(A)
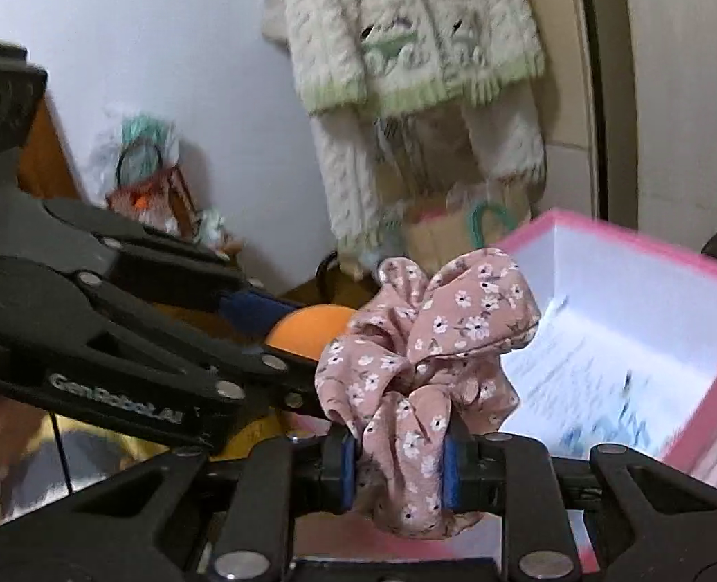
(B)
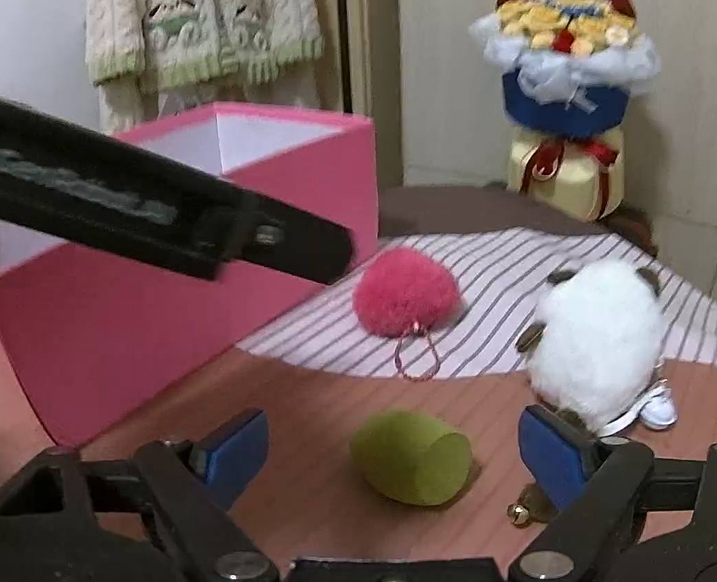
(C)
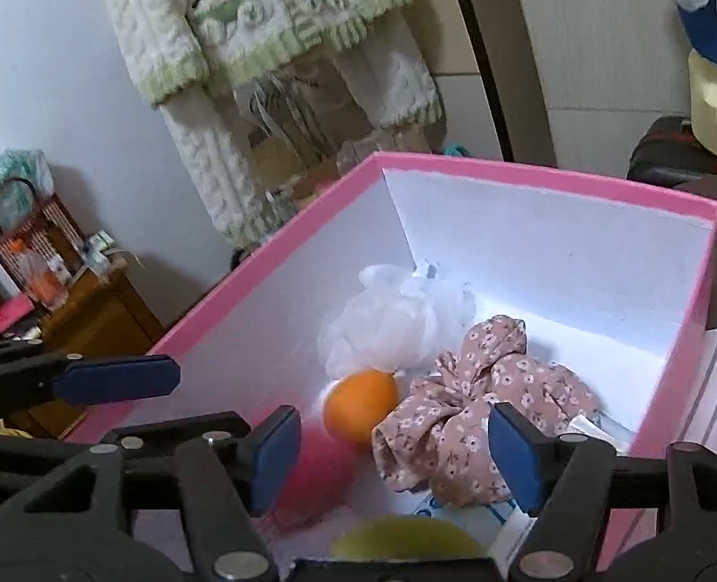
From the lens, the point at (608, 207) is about twenty-two centimetres away.
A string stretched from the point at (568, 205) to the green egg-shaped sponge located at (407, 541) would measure seventeen centimetres.
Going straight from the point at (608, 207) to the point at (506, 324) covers eight centimetres.
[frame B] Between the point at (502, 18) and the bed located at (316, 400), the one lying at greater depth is the point at (502, 18).
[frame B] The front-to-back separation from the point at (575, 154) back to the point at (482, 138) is twenty-nine centimetres.
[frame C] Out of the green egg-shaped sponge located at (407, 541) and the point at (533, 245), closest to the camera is the green egg-shaped sponge located at (407, 541).
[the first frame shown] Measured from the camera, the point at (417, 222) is one hundred thirty-two centimetres away.
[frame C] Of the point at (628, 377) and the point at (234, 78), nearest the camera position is the point at (628, 377).
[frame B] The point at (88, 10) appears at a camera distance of eighty-five centimetres.
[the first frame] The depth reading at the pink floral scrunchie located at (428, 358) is thirteen centimetres.
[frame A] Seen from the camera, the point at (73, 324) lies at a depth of ten centimetres.
